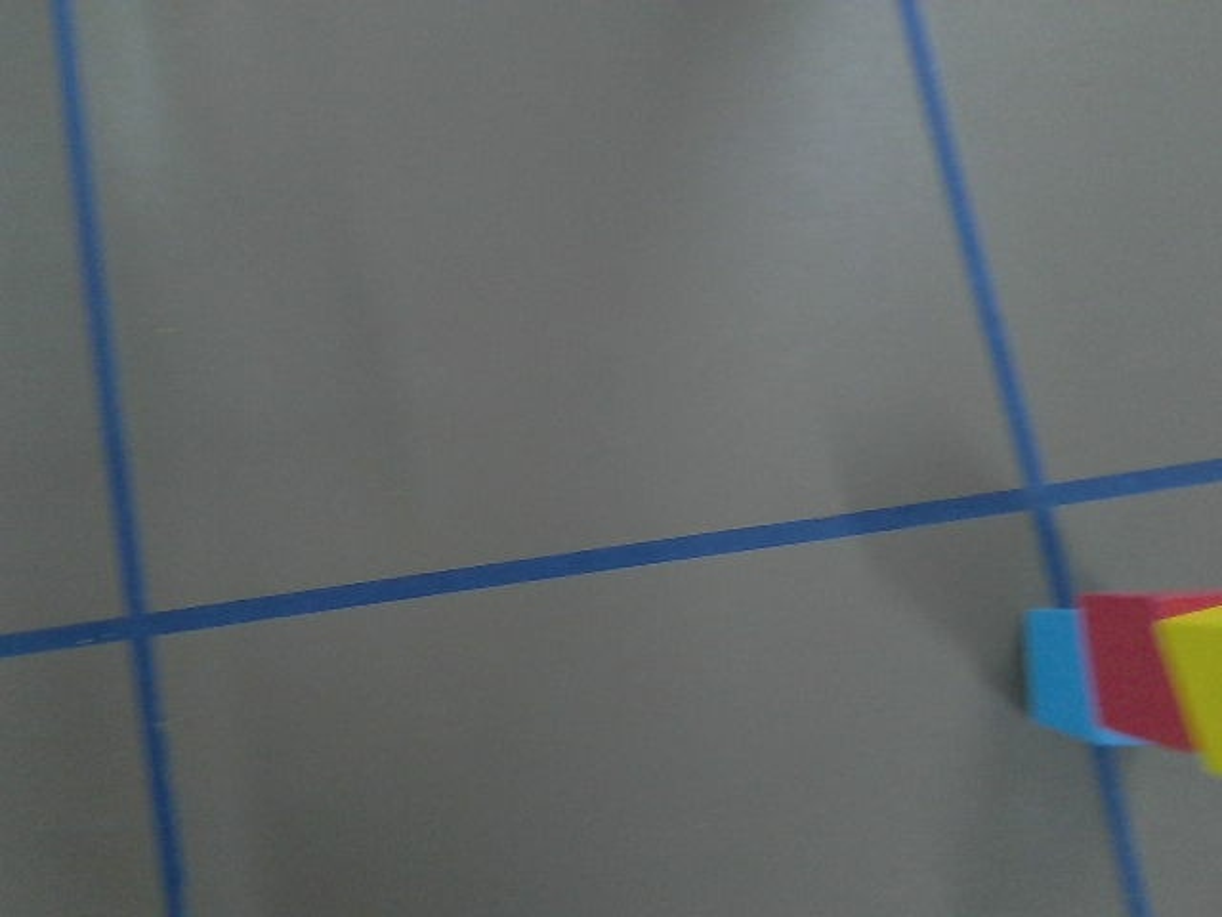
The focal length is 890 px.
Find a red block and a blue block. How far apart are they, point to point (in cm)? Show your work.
Red block: at (1138, 707), depth ≈ 30.1 cm
Blue block: at (1062, 705), depth ≈ 35.7 cm
Gap across the image ≈ 1.5 cm
Depth gap = 35.7 - 30.1 = 5.6 cm
Total distance = √(gap across the image² + depth gap²) = √(1.5² + 5.6²) = 5.8 cm
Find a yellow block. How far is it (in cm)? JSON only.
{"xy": [1190, 639], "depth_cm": 27.3}
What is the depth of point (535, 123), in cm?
41.0
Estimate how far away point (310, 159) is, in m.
0.409
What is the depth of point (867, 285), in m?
0.401
